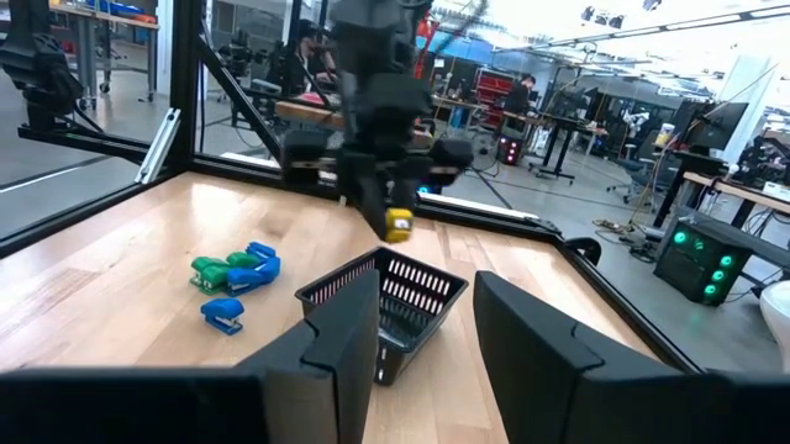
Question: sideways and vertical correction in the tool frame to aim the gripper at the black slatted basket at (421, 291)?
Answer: 2.1 centimeters to the right, then 17.6 centimeters down

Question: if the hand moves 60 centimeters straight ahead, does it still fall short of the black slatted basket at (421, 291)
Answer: No

